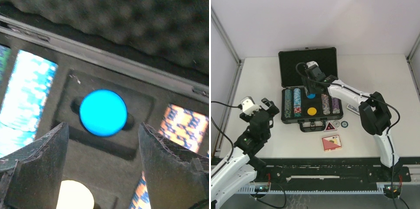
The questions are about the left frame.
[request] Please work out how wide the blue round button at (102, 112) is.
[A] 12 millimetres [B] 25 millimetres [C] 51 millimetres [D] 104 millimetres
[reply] C
